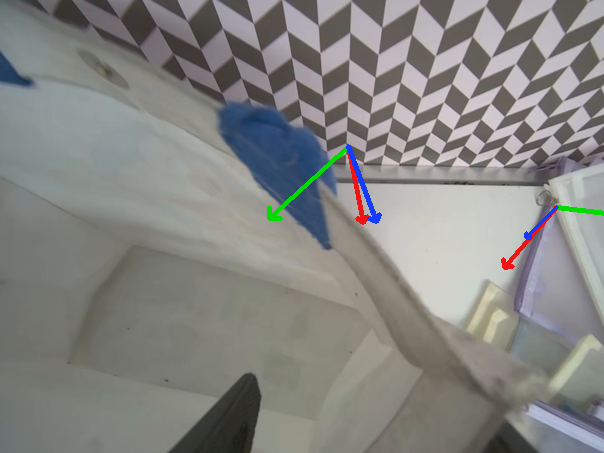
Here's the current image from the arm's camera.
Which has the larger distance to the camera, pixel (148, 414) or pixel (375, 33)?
pixel (148, 414)
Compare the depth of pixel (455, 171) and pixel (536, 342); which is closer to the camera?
pixel (536, 342)
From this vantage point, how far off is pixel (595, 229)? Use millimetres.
about 248mm
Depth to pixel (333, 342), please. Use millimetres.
about 264mm
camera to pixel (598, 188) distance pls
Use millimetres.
about 257mm
